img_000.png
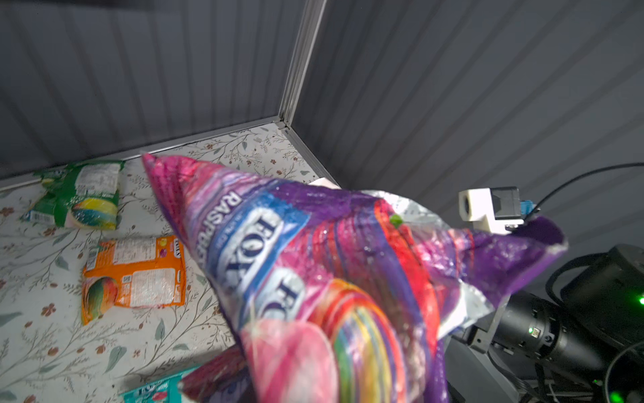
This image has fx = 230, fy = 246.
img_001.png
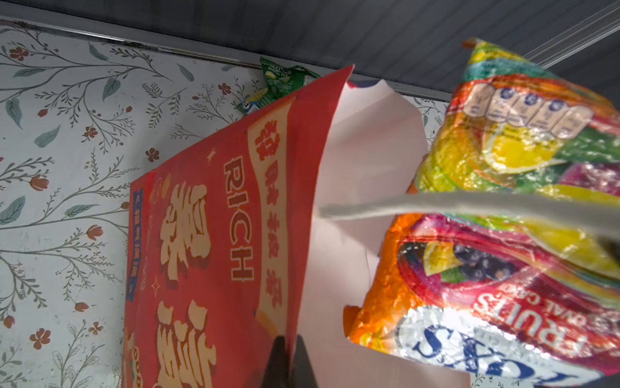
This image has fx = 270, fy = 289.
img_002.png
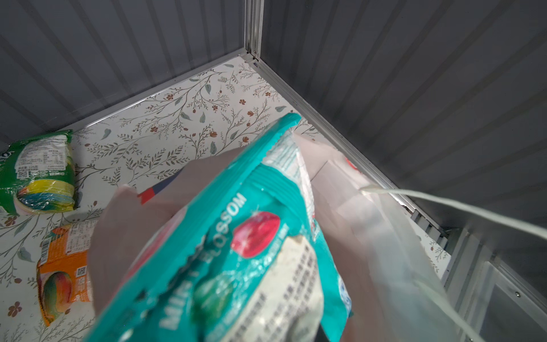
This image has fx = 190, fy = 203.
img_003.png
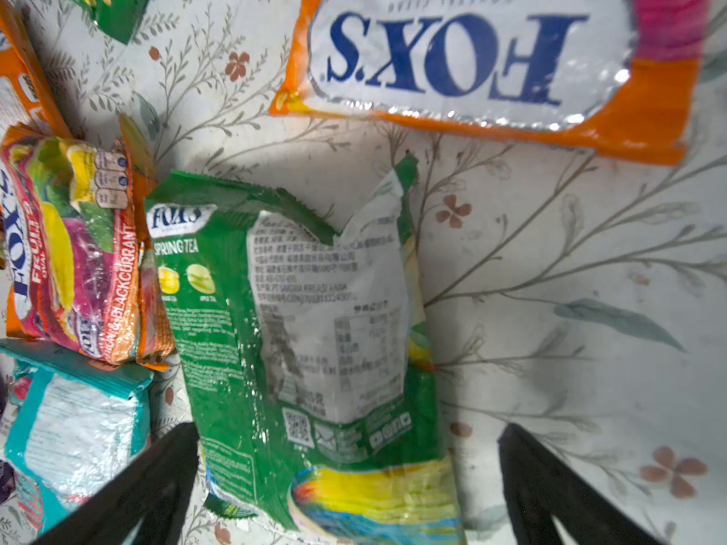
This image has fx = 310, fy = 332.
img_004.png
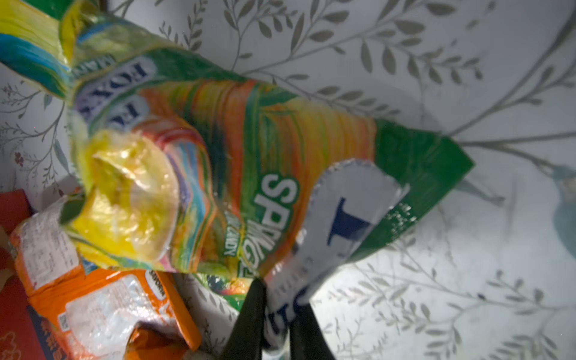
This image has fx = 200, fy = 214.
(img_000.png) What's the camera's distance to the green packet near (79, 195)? The green packet near (79, 195) sits about 16.0 inches away.
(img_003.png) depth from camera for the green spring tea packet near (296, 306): It's 3.6 inches away.
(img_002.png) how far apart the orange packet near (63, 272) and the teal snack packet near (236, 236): Close to 14.8 inches.
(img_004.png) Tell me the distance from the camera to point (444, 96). The depth is 3.2 inches.
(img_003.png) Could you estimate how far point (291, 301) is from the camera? That's 3.7 inches.
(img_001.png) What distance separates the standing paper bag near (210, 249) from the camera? I'd say 4.9 inches.
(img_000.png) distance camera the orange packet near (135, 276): The camera is 15.2 inches from the orange packet near (135, 276).
